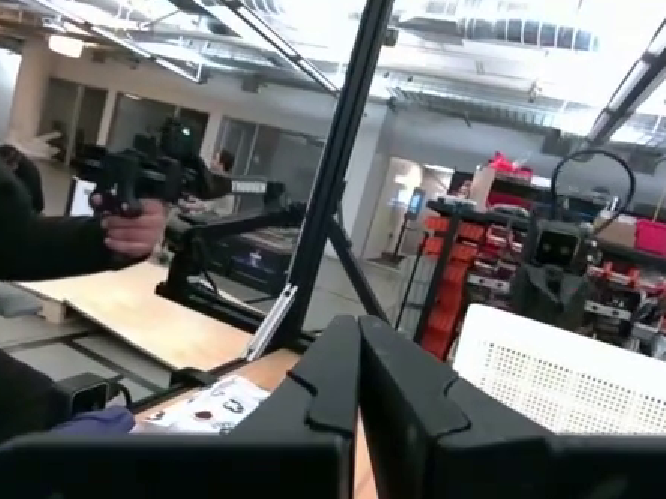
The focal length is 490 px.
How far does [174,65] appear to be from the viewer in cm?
478.8

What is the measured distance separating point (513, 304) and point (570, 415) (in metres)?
0.200

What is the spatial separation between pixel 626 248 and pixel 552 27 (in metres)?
1.980

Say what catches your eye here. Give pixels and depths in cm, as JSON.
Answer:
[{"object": "dark sleeve", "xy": [38, 246], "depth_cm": 60.3}]

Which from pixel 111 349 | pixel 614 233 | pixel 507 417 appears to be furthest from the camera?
pixel 111 349

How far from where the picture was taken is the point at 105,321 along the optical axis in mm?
2379

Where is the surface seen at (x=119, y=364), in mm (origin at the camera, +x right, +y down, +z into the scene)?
(-1008, 544, 2230)

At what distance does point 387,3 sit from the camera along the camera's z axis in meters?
0.742

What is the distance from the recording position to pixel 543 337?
1.209 feet

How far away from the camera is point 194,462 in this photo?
34 millimetres

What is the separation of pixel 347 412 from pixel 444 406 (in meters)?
0.013

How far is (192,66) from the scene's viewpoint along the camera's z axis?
15.683 feet

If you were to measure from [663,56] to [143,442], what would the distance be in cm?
311.8

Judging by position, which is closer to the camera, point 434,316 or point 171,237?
point 171,237

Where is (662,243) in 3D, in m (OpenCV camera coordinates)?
(1.254, -0.023, 1.912)

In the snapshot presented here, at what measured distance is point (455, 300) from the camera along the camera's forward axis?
2.384m

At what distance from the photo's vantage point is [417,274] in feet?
8.343

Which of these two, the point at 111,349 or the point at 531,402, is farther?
the point at 111,349
